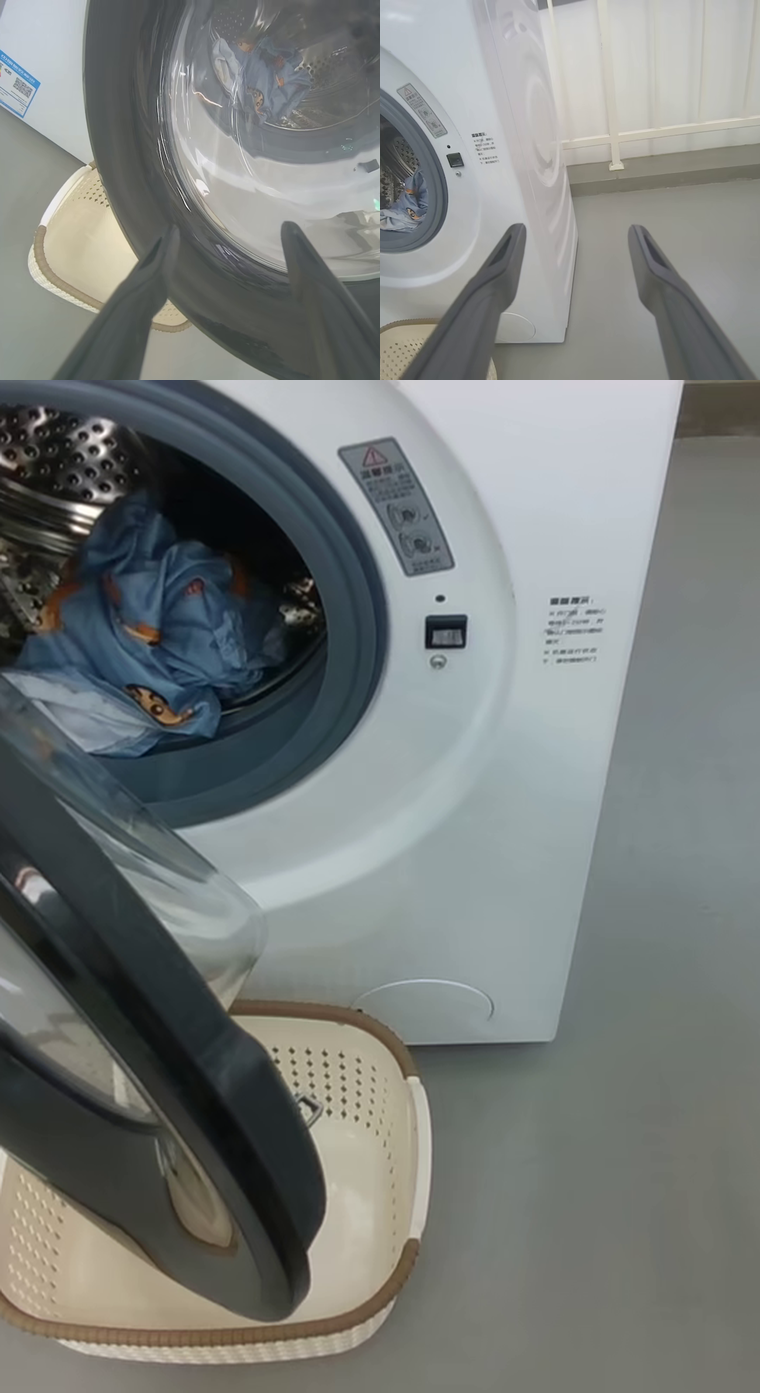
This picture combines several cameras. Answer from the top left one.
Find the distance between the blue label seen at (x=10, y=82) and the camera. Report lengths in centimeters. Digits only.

44.9

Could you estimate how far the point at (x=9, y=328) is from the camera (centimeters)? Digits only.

39.6

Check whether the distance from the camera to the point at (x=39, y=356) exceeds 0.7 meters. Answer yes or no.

no

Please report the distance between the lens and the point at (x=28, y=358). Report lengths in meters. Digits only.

0.395

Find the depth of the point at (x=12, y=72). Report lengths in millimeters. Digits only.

430

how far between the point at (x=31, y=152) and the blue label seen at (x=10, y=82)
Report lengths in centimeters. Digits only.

12.3

